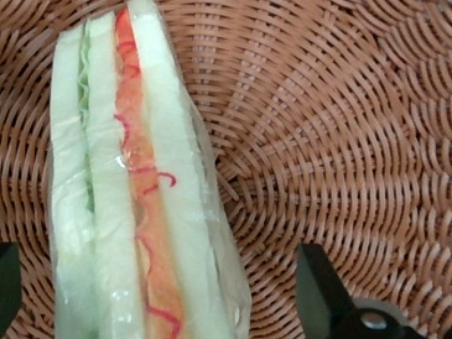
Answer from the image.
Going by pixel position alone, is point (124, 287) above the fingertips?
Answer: no
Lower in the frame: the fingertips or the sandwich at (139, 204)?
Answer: the fingertips
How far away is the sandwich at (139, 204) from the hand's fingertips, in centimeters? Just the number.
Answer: 2.6
